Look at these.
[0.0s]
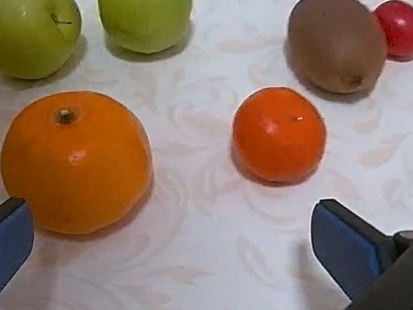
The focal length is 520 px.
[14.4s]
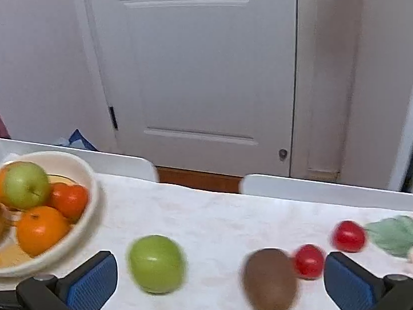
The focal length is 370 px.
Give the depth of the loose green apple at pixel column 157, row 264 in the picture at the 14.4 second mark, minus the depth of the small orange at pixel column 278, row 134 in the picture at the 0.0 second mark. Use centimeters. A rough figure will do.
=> 11 centimetres
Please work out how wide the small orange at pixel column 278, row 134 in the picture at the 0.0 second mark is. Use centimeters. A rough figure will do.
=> approximately 4 centimetres
